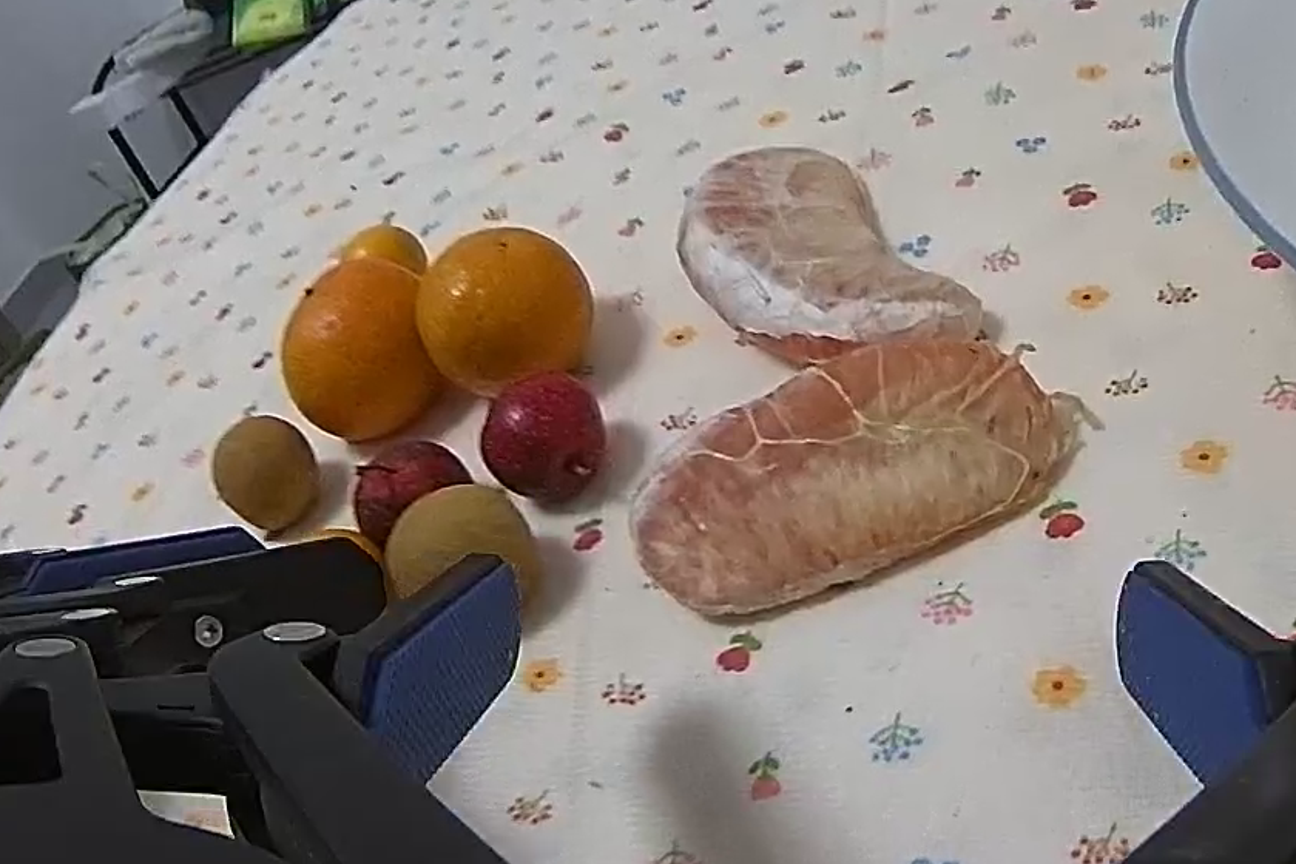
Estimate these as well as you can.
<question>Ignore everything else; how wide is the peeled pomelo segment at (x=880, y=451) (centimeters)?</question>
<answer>3.6 centimeters</answer>
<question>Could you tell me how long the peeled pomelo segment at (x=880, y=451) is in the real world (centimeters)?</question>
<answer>7.2 centimeters</answer>
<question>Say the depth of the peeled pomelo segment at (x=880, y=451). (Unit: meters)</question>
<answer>0.186 meters</answer>
